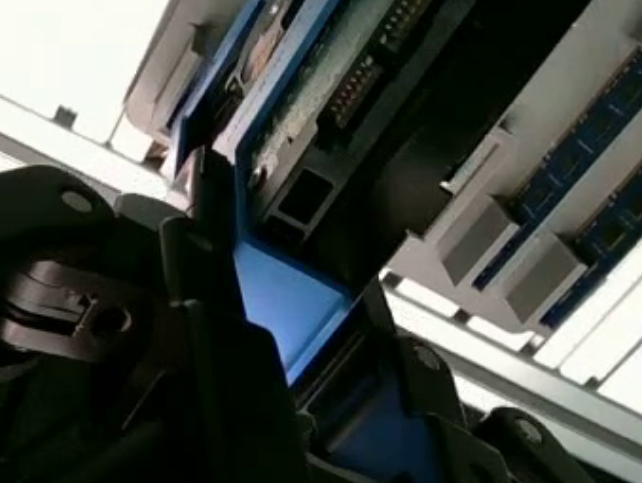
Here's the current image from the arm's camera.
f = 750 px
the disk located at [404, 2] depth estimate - 11.9 centimetres
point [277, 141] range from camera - 14.1 centimetres
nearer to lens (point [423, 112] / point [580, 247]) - Point [423, 112]
